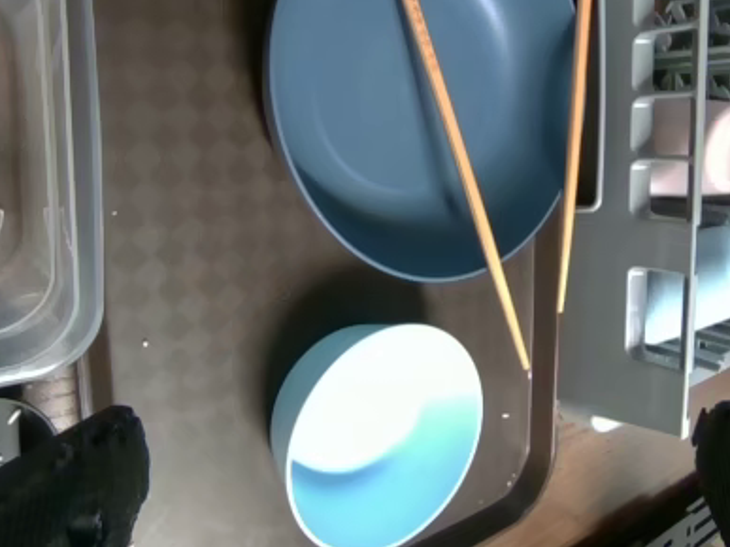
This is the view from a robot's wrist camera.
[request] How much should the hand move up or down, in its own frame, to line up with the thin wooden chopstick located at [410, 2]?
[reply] Up by 3.3 cm
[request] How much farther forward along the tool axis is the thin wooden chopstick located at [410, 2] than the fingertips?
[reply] About 27.0 cm
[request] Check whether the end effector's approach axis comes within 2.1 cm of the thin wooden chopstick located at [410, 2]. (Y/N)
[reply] N
